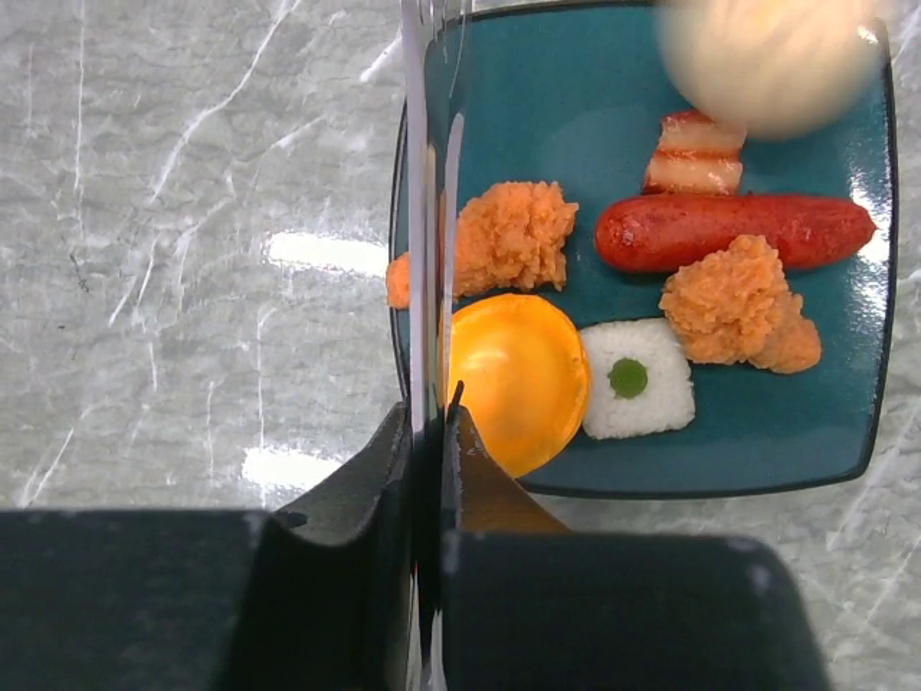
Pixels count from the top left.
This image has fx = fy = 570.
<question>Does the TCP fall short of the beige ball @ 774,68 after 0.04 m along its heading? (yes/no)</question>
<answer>Yes</answer>
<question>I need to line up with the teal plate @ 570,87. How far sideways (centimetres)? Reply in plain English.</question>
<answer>The side-to-side move that centers the gripper on the teal plate @ 570,87 is 4.7 cm right.</answer>
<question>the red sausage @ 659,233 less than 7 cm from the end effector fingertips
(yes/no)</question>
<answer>No</answer>
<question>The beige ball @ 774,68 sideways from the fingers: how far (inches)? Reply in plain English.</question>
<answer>The off-center distance of the beige ball @ 774,68 from the gripper centerline is 3.8 in right.</answer>
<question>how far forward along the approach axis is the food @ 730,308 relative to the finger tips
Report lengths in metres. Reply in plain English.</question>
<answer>Projected onto the approach axis, the distance from the fingertips to the food @ 730,308 comes to 0.042 m.</answer>
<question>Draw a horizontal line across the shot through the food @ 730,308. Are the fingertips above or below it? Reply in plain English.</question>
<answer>In the shot, the fingertips are below the food @ 730,308.</answer>
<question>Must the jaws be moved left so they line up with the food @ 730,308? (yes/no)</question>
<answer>No</answer>
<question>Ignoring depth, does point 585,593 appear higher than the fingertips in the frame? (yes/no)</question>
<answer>No.</answer>
